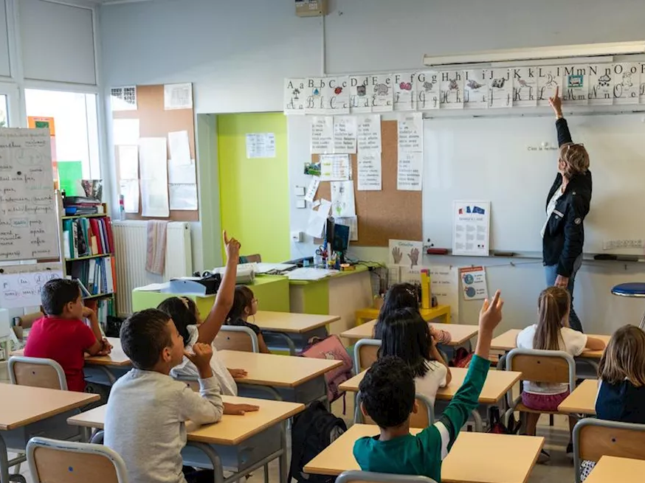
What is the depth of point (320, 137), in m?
7.53
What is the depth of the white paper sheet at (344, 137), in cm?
744.5
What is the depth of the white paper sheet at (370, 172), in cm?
741.0
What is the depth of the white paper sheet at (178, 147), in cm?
827.3
